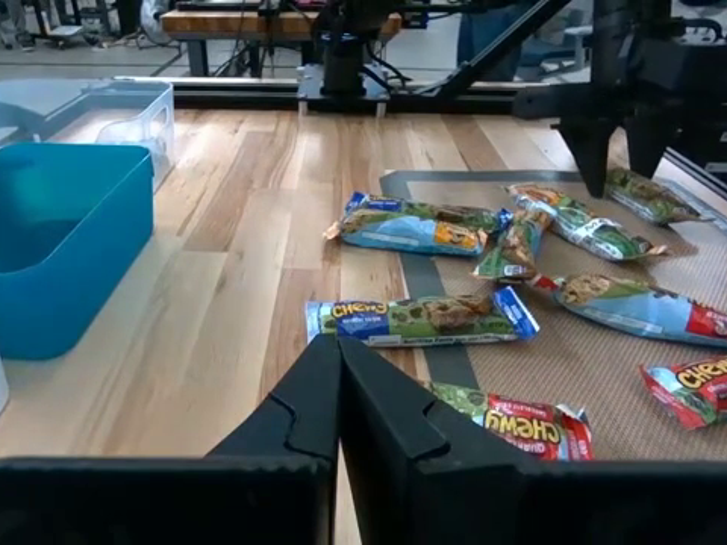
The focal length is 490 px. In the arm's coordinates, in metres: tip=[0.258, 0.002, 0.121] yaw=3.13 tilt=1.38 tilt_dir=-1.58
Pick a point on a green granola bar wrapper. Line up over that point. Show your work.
Green granola bar wrapper: pixel (650, 199)
Where the gripper would land: below the picture
Error right in the picture ≈ 0.299 m
Error up in the picture ≈ 0.321 m
Picture right, in the arm's axes = (cos(yaw), sin(yaw)) = (cos(3.13), sin(3.13)) = (-1.000, 0.012)
Picture up, in the arm's axes = (-sin(yaw), cos(yaw)) = (-0.012, -1.000)
Move = error right × picture right + error up × picture up = 0.299 × (-1.000, 0.012) + 0.321 × (-0.012, -1.000) = (-0.303, -0.317) m
Target = tip + move = (0.258, 0.002) + (-0.303, -0.317) = (-0.045, -0.315) m
Distance to move = √((-0.303)² + (-0.317)²) = 0.439 m
Already lined up (within 0.02 m)? 0.439 ≥ 0.02, so no
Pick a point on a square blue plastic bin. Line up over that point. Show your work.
Square blue plastic bin: pixel (47, 209)
Where the gripper would land: below the picture
Error right in the picture ≈ -0.231 m
Error up in the picture ≈ 0.309 m
Picture right, in the arm's axes = (cos(yaw), sin(yaw)) = (cos(3.13), sin(3.13)) = (-1.000, 0.012)
Picture up, in the arm's axes = (-sin(yaw), cos(yaw)) = (-0.012, -1.000)
Move = error right × picture right + error up × picture up = -0.231 × (-1.000, 0.012) + 0.309 × (-0.012, -1.000) = (0.227, -0.312) m
Target = tip + move = (0.258, 0.002) + (0.227, -0.312) = (0.485, -0.310) m
Distance to move = √(0.227² + (-0.312)²) = 0.386 m
Already lined up (within 0.02 m)? 0.386 ≥ 0.02, so no
